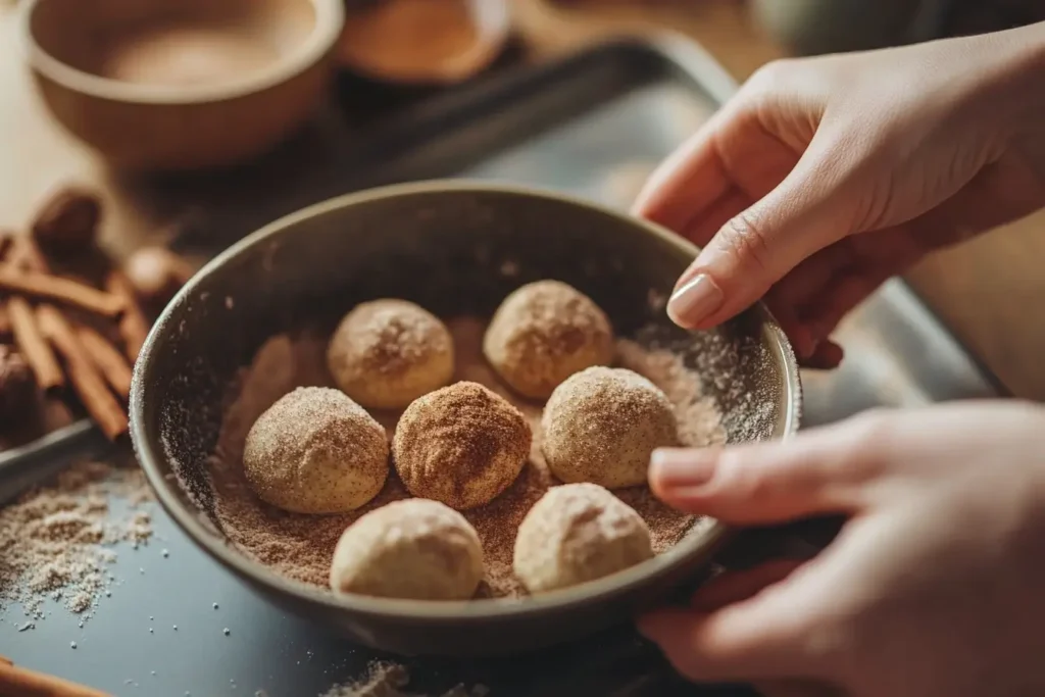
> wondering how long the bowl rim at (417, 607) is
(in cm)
18.6
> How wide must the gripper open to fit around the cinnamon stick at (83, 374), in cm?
1.0
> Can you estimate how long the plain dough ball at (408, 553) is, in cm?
4.3
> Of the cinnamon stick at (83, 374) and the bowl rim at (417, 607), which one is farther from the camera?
cinnamon stick
